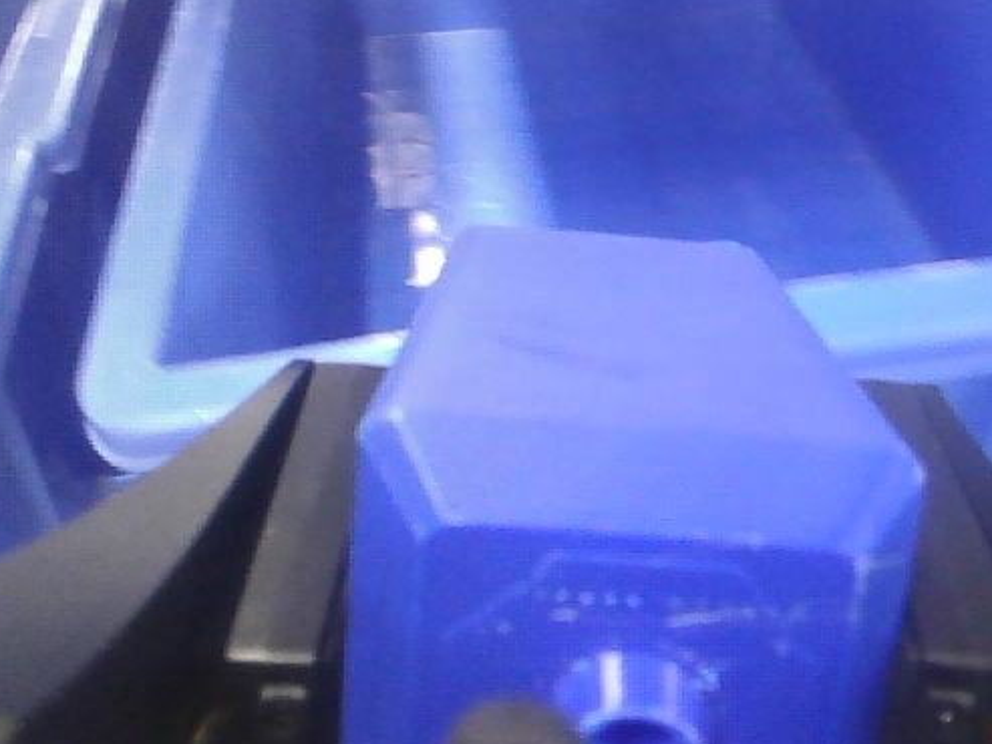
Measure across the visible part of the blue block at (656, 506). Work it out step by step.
Real size: about 4.1 cm
Endpoints: (359, 487), (917, 523)
Apparent size = sqrt((917 - 359)^2 + (523 - 487)^2) = 559 px
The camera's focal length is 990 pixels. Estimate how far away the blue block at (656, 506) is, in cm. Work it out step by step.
Distance from the camera = focal length * real size / apparent size = 990 * 4.1 / 559 = 7.3 cm
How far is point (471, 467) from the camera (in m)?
0.07
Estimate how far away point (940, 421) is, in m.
0.11
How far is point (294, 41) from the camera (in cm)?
49.9
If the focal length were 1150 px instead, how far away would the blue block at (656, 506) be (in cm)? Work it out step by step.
Distance from the camera = focal length * real size / apparent size = 1150 * 4.1 / 559 = 8.4 cm
